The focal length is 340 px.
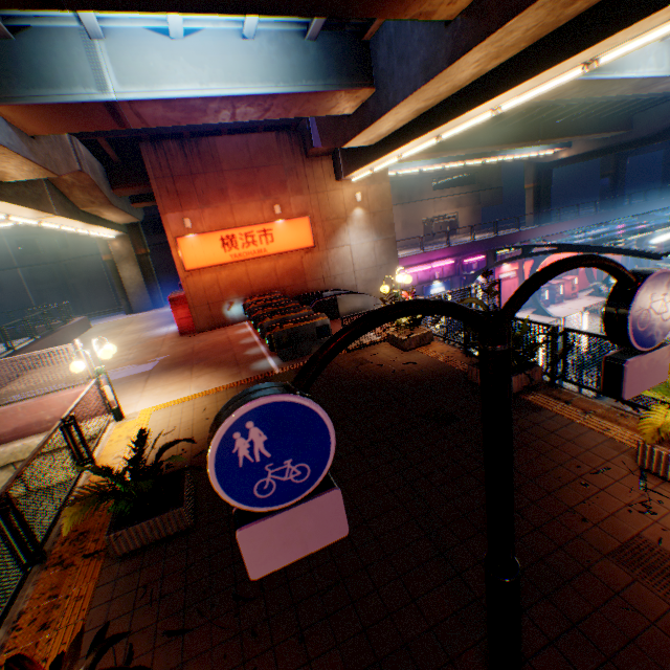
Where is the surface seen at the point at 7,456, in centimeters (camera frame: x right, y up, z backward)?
(-819, -305, -839)

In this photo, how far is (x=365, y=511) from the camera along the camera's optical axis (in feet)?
15.5

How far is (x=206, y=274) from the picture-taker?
55.2 feet

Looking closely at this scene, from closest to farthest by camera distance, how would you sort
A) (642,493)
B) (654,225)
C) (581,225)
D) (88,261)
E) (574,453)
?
(642,493)
(574,453)
(654,225)
(581,225)
(88,261)

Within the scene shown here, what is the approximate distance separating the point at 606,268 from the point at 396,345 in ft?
27.2

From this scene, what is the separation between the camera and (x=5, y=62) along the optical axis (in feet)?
24.1

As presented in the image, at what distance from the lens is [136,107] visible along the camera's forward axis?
8.67 metres

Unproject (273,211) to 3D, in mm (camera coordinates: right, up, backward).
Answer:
(-3165, 6357, -17312)

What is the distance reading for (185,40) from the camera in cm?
839

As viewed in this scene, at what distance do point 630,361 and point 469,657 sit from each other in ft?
9.58

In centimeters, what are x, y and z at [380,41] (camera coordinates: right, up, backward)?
(129, 831, -948)

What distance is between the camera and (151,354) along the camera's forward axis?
14.8 metres

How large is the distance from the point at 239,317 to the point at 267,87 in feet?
35.9

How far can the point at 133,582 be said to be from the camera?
169 inches

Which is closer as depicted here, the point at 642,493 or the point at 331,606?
the point at 331,606

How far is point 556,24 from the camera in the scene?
648 cm

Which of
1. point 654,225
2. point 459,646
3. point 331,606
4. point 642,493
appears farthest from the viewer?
point 654,225

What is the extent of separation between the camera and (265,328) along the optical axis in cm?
1230

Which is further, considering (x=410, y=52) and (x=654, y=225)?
(x=654, y=225)

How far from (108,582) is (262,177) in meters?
16.7

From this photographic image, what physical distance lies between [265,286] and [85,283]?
29249 mm

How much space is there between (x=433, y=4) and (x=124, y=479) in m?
10.4
